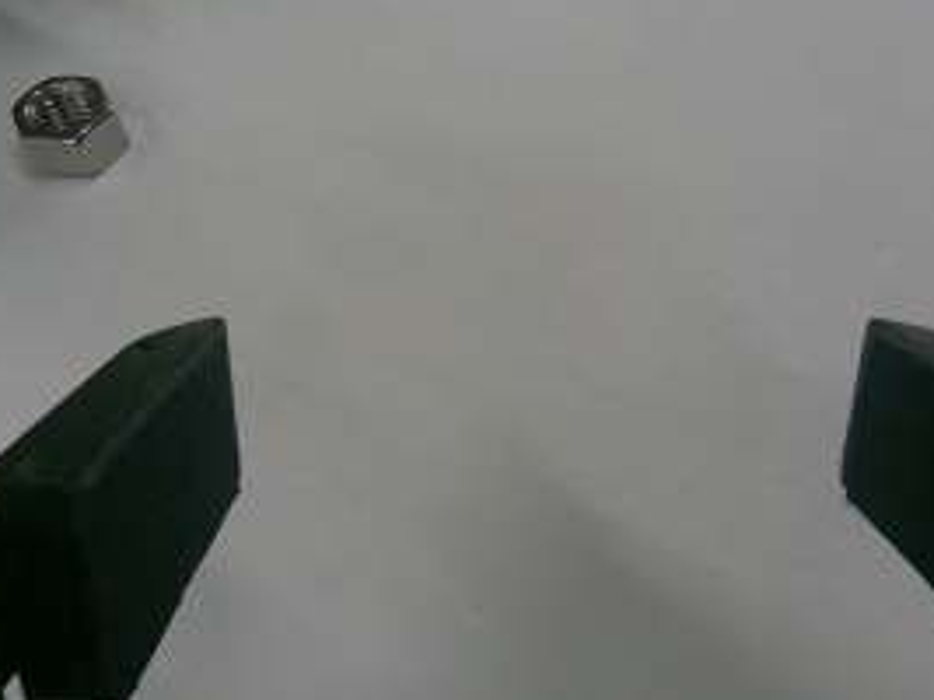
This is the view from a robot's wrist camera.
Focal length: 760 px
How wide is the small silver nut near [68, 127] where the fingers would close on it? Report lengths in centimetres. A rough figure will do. Approx. 2 cm
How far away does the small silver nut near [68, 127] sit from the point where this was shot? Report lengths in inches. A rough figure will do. Approx. 7 in
